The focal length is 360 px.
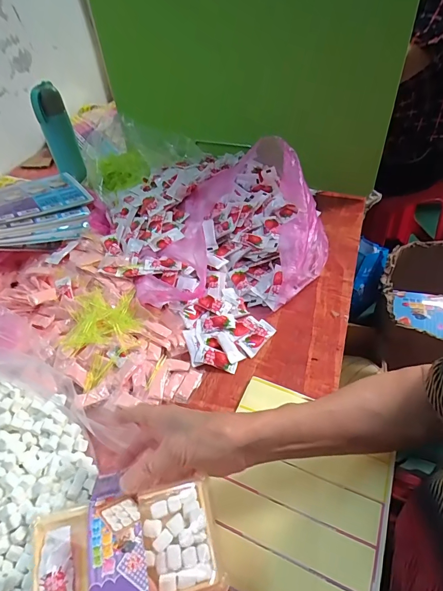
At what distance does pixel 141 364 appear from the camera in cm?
47.9

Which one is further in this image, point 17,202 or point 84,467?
point 17,202

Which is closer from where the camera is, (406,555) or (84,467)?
(406,555)

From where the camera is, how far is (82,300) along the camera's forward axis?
53.4 centimetres

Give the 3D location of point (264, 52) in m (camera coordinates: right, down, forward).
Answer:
(0.067, -0.378, 0.563)

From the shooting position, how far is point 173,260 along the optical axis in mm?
582

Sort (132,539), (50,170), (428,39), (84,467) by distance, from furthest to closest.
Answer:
(50,170)
(428,39)
(84,467)
(132,539)

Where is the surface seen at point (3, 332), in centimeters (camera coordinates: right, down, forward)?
(-29.2, 4.9, 48.7)

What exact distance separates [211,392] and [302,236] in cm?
26.9

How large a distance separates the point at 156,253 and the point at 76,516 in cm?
39.4

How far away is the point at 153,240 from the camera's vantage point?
0.601 meters

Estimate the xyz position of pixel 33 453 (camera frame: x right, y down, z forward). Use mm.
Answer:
(-214, 179, 412)

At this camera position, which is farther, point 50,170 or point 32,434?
point 50,170

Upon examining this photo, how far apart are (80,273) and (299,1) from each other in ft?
1.469

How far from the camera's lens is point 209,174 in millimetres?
664

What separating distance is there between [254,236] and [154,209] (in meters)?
0.180

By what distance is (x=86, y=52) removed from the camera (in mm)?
1240

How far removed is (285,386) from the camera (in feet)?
1.493

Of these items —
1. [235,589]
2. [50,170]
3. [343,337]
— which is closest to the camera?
[235,589]

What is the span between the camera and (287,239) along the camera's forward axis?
55.8 centimetres

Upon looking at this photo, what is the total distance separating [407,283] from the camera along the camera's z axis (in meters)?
1.201

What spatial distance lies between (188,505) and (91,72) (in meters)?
1.438

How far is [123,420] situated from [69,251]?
0.367 m
